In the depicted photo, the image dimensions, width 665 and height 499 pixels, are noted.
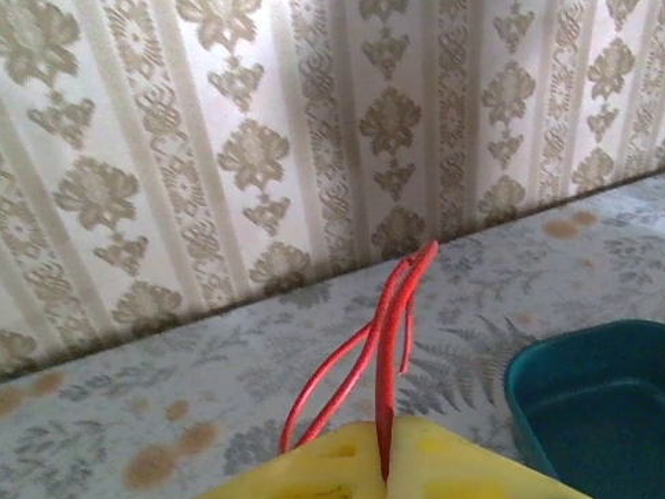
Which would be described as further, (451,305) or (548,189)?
(548,189)

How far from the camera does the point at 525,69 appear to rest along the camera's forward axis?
1.838ft

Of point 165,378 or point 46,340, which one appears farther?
point 46,340

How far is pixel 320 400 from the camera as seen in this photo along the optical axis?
0.470m

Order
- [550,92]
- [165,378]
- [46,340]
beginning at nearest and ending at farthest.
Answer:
[165,378] < [46,340] < [550,92]

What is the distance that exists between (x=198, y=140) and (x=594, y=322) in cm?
41.1

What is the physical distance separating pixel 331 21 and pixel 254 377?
32.8cm

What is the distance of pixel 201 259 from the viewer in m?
0.557

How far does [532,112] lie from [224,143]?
0.345 metres

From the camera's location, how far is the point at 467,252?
61.2 cm

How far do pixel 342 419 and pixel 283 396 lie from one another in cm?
6.1

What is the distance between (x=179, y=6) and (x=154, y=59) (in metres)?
0.047

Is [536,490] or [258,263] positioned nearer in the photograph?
[536,490]

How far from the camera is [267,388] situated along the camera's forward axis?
490 mm

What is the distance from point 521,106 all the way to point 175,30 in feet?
1.206

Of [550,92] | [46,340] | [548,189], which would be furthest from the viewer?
[548,189]

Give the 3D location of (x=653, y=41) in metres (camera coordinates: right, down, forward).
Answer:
(0.377, -0.244, 0.596)

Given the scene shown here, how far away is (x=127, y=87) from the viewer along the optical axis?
1.476 feet

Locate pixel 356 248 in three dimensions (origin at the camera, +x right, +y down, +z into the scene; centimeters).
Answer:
(2.8, -0.2, 61.3)

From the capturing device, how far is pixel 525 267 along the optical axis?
57.7 cm

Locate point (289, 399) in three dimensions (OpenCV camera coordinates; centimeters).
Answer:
(-3.8, 13.2, 47.7)

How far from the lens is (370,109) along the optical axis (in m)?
0.528

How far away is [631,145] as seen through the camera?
67.2 centimetres
